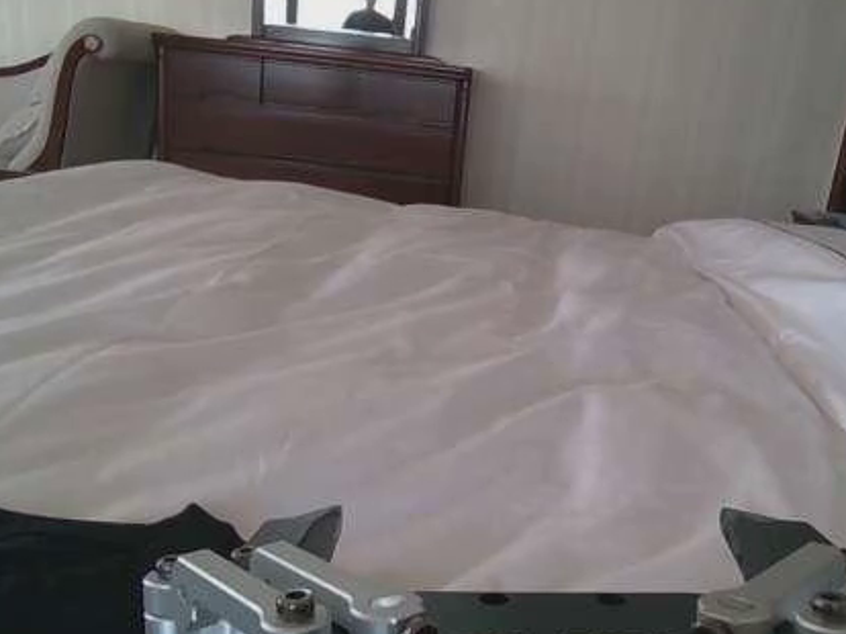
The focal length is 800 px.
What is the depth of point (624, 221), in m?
3.477
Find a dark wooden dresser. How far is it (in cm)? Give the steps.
Location: (366, 123)
Opposite edges: (159, 102), (464, 136)
Span in pixels = √((464 − 159)² + (136 − 102)²) = 307 px
Real span ≈ 112.2 cm
Distance from the camera = focal length × real span / span in pixels = 800 × 112.2 / 307 = 292.4 cm
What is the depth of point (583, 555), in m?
0.468
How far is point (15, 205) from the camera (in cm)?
107.5
